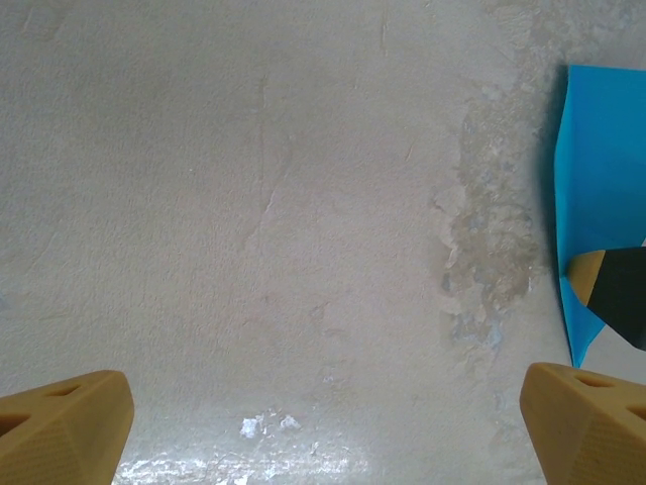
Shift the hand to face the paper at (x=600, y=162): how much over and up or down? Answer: 19.1 cm right, 0.3 cm up
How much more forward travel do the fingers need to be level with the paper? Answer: 19.6 cm
